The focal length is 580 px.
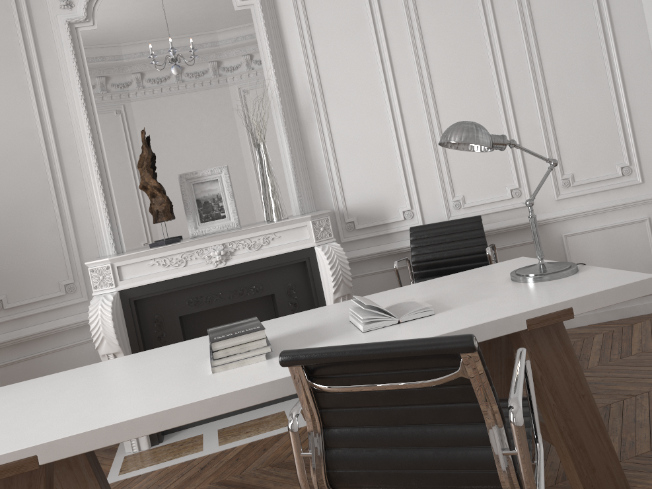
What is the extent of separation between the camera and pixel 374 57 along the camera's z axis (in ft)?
13.1

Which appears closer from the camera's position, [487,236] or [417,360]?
[417,360]

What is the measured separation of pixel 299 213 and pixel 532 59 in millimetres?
1926

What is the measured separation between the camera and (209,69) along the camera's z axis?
3876 mm

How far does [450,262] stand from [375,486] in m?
2.38

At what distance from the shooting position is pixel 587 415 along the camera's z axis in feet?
7.02

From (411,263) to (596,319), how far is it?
1.32 m

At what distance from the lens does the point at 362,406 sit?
4.83 ft

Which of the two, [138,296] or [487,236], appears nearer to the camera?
[138,296]

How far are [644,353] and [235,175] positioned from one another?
272 cm

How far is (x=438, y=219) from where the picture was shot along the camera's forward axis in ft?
13.4

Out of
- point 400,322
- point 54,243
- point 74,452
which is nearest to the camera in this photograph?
point 74,452

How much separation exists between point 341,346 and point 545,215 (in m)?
3.06

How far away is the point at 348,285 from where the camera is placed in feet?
12.1

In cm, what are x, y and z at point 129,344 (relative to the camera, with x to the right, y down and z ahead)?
(-115, 58, 350)

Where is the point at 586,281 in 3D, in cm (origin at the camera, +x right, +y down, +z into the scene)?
(98, 14, 221)

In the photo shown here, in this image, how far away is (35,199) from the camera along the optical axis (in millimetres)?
3670

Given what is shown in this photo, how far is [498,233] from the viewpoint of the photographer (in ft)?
13.3

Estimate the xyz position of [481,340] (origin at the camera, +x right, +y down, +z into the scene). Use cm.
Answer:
(51, 31, 195)

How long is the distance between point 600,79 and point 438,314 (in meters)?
2.66

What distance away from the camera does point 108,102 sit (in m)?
3.76

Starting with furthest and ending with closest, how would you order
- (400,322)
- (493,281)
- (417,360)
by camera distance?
(493,281), (400,322), (417,360)

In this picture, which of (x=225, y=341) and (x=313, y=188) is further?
(x=313, y=188)
